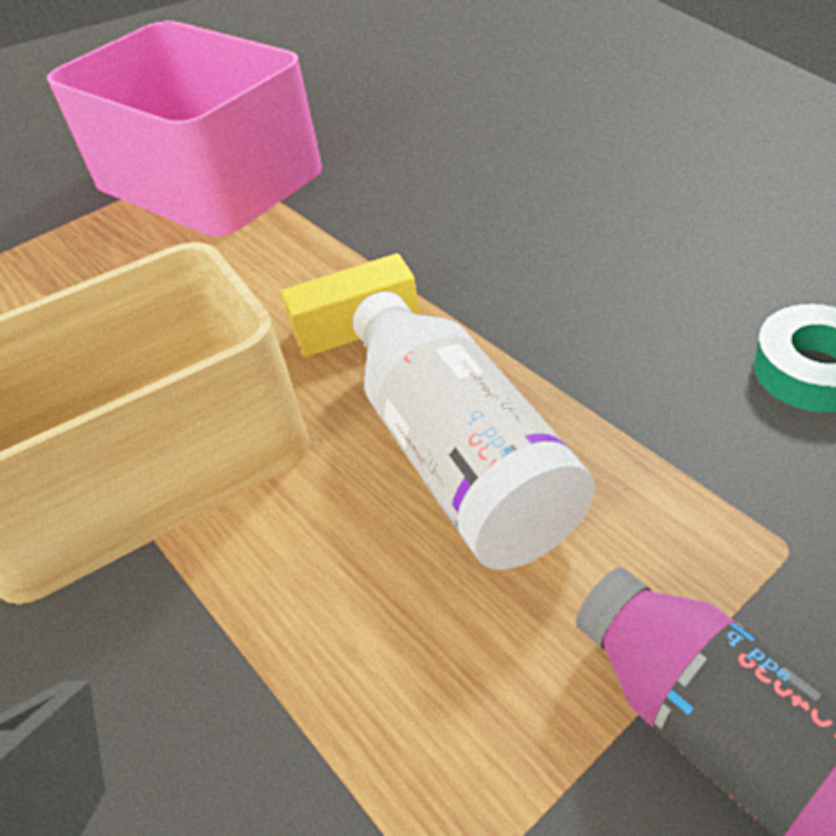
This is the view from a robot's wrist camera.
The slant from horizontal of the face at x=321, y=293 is 0 degrees.
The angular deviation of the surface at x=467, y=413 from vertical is 78 degrees.
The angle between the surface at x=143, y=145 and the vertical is 0 degrees.
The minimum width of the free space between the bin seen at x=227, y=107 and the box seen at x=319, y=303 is 123 mm.
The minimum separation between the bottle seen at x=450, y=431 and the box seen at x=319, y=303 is 20 mm.
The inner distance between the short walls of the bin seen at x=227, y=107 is 146 mm.
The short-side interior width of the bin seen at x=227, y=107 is 107 mm.
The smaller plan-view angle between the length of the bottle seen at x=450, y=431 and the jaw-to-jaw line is 60 degrees.
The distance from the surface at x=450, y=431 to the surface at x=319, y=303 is 143 mm.
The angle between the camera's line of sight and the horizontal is 46 degrees.
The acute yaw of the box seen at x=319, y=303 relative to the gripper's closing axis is 24 degrees.
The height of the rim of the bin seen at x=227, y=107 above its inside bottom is 80 mm.
